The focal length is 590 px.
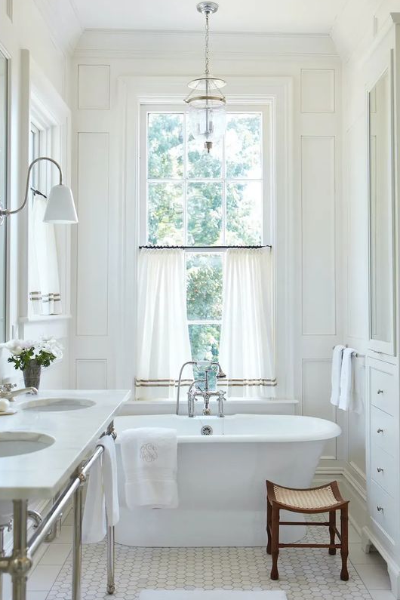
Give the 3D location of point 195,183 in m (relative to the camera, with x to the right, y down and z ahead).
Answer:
(-0.03, -0.80, 4.06)

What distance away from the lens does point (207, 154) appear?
4.07 metres

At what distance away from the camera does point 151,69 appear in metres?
3.90

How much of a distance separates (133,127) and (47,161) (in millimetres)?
664

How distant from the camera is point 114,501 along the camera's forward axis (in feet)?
7.92

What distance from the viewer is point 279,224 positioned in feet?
12.8

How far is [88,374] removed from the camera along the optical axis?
3.88 meters

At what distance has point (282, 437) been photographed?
311 cm

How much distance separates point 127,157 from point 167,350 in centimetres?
131

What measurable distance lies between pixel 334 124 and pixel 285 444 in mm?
2150

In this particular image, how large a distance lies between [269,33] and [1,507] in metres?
3.41

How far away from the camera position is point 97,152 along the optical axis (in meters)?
3.89

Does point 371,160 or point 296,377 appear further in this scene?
point 296,377

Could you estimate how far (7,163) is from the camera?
2628mm

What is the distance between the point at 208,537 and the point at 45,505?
3.05 ft

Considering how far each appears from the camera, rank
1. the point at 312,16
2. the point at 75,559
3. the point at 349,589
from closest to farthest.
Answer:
the point at 75,559 < the point at 349,589 < the point at 312,16

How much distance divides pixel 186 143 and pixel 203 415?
1.85 meters

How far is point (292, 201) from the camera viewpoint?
390 centimetres

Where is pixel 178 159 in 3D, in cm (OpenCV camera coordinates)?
(-15, -97, 406)

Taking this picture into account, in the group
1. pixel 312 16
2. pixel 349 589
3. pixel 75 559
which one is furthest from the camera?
pixel 312 16

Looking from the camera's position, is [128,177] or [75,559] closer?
[75,559]

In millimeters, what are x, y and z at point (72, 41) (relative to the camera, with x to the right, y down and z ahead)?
(-817, -1648, 3748)

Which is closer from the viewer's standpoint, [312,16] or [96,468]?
[96,468]
